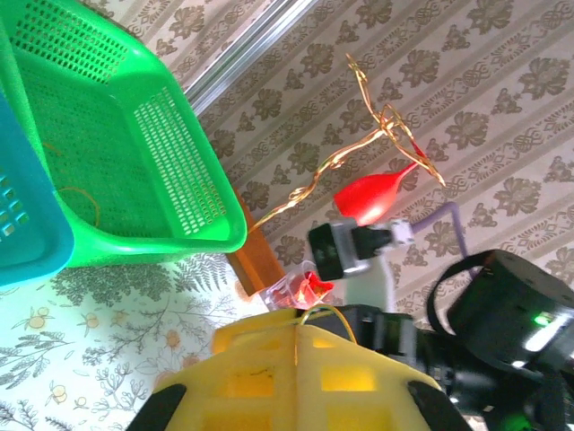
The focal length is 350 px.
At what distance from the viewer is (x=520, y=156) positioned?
582mm

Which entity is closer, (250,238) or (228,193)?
(228,193)

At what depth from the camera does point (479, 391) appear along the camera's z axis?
233mm

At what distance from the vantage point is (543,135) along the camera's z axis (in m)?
0.568

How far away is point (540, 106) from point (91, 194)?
68.3cm

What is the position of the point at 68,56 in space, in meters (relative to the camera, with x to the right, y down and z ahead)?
(-0.309, -0.223, 0.483)

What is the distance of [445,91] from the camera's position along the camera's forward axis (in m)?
0.614

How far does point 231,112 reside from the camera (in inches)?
30.22

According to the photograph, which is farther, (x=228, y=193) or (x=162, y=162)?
(x=162, y=162)

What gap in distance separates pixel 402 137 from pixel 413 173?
0.226ft

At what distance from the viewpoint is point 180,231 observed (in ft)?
1.631

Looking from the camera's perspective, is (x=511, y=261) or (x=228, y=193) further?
(x=228, y=193)

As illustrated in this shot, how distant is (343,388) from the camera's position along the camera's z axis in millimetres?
73

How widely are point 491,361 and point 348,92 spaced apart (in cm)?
56.3

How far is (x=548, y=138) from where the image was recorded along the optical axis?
0.566m

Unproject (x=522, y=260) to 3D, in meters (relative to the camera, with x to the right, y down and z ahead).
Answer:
(0.163, 0.031, 0.243)
